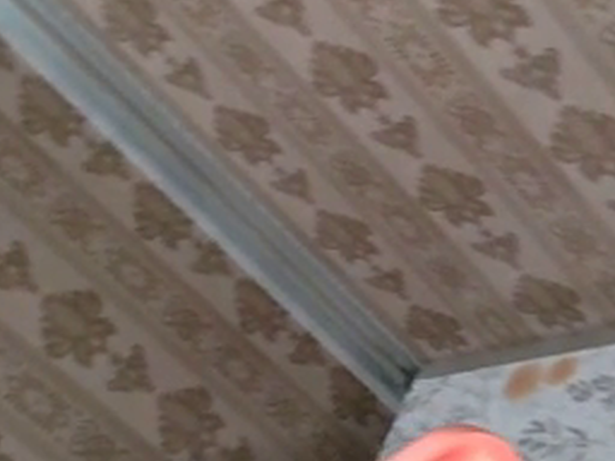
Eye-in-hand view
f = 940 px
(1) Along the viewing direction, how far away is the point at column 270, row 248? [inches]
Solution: 36.3
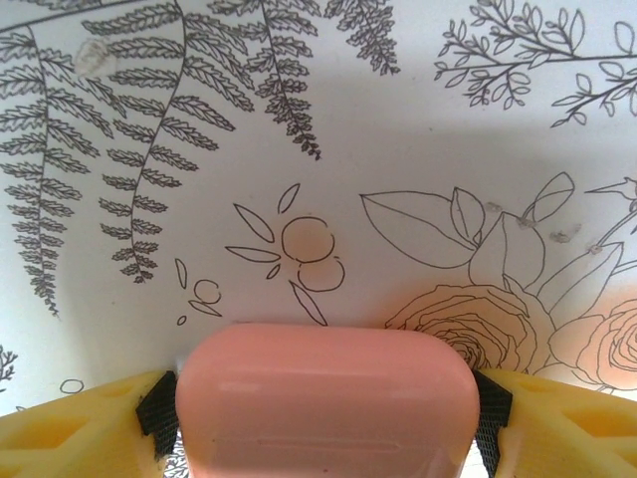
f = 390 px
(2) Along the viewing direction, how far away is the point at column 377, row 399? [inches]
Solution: 2.8
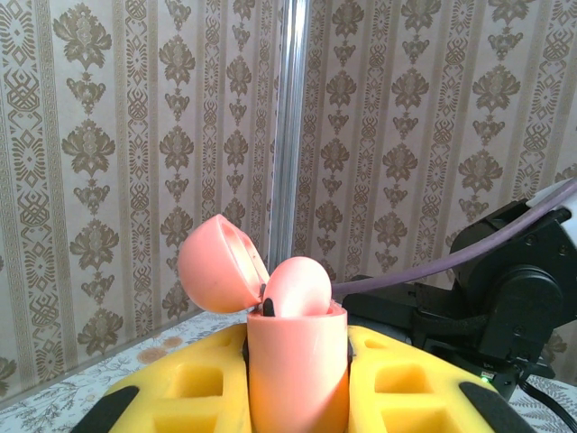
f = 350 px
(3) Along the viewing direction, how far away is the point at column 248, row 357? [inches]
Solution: 2.9
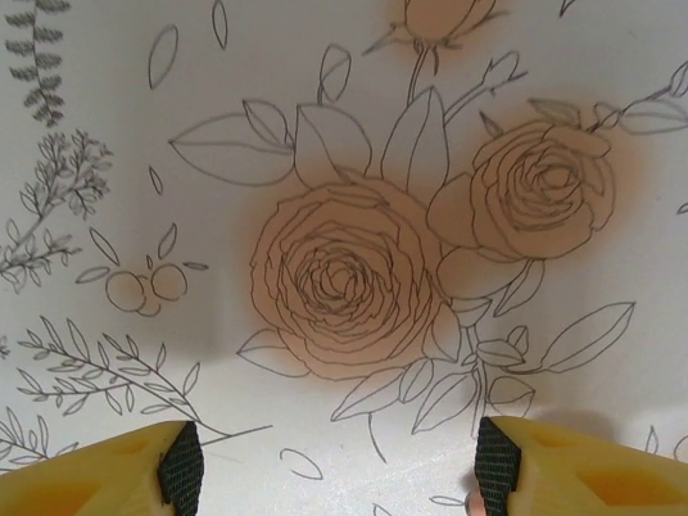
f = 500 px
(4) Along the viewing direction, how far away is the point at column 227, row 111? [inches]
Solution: 3.9
